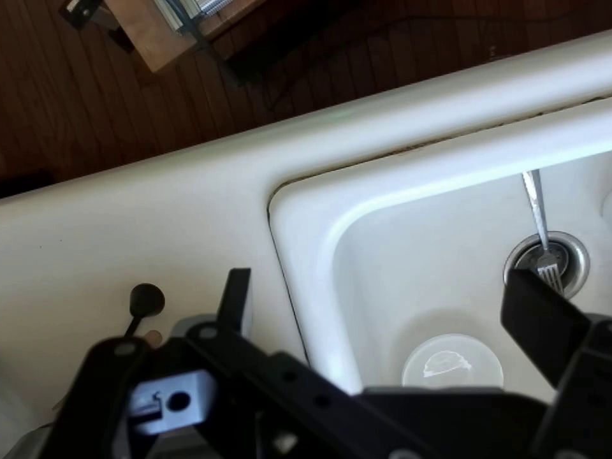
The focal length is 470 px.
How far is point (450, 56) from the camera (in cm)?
125.6
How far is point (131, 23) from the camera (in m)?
1.005
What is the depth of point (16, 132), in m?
1.360
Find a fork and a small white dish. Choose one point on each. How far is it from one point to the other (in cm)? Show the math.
Fork: pixel (546, 262), depth ≈ 64.4 cm
Small white dish: pixel (453, 362), depth ≈ 66.0 cm
Offset across the image ≈ 18.8 cm
Depth offset = 66.0 - 64.4 = 1.6 cm
Straight-line distance = √(offset across the image² + depth offset²) = √(18.8² + 1.6²) = 18.9 cm
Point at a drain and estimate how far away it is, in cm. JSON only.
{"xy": [566, 247], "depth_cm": 63.6}
